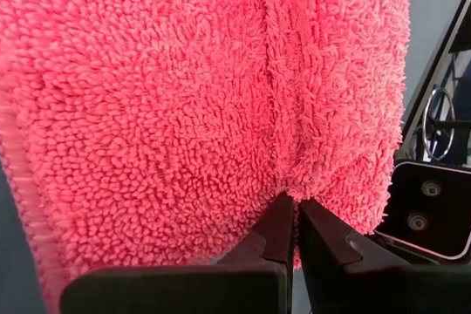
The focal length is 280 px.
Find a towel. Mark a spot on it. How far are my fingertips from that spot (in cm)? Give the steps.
Where the fingertips would meet: pixel (294, 209), depth ≈ 11.0 cm
Towel: pixel (180, 108), depth ≈ 8.2 cm
Ahead = object depth - fingertip depth = 8.2 - 11.0 = -2.8 cm
Right of the fingertips ≈ -3.6 cm
Down from the fingertips ≈ -3.4 cm
Distance = sqrt(ahead^2 + right^2 + down^2) = sqrt((-2.8)^2 + (-3.6)^2 + (-3.4)^2) = 5.7 cm
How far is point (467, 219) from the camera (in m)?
0.133
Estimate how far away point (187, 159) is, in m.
0.084
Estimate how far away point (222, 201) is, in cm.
9.4
